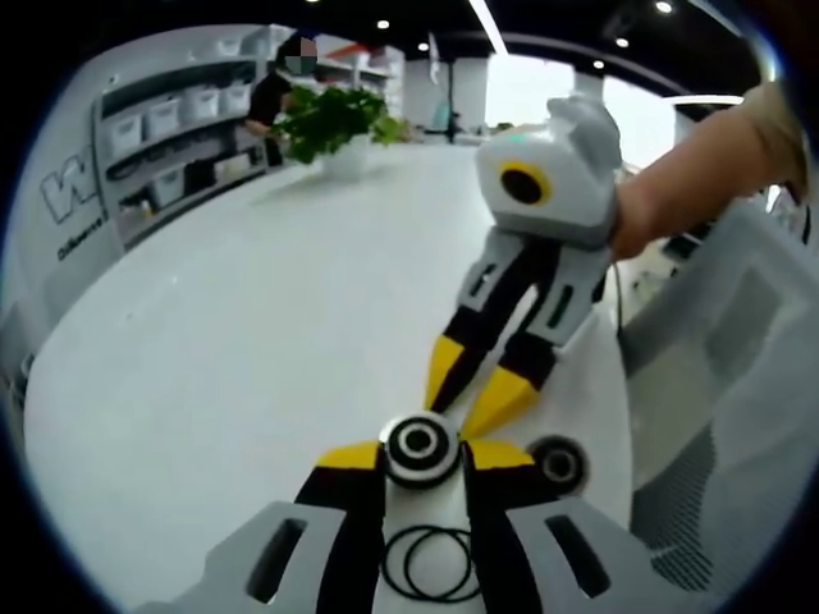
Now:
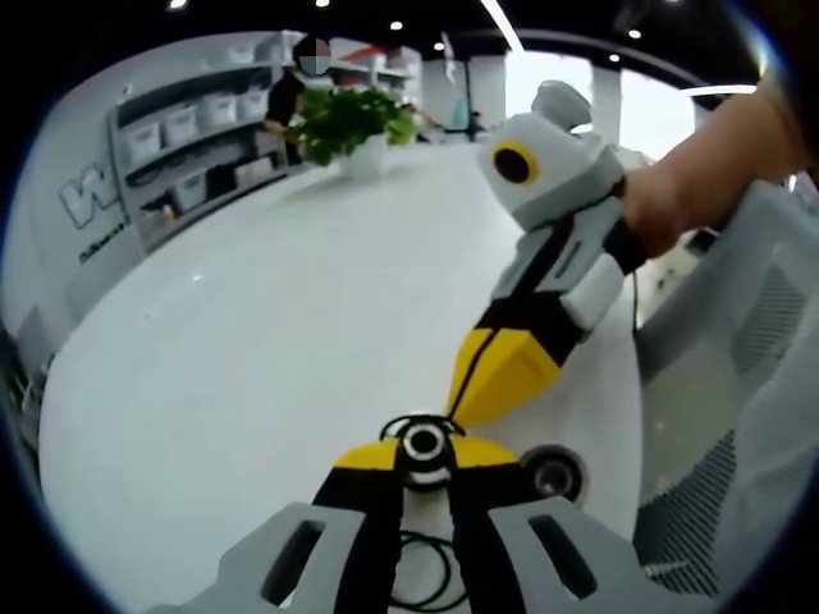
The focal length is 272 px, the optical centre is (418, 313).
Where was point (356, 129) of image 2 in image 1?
[341, 128]
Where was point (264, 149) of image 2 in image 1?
[243, 144]
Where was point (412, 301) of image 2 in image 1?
[406, 301]
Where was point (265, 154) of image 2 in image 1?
[244, 150]
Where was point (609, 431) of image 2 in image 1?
[601, 423]
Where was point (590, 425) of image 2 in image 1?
[584, 417]
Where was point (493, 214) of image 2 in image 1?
[472, 216]
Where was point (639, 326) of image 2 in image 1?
[622, 327]
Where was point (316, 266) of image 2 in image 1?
[305, 265]
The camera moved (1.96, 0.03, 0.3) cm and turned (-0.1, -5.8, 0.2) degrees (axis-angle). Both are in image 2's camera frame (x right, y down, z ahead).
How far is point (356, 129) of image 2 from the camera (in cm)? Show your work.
Match in image 1: (341, 128)
Lens distortion: too large to triangulate
Depth ≈ 56.4 cm
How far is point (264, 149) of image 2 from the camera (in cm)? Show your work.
Match in image 1: (243, 144)
Lens distortion: too large to triangulate
Depth ≈ 203.3 cm
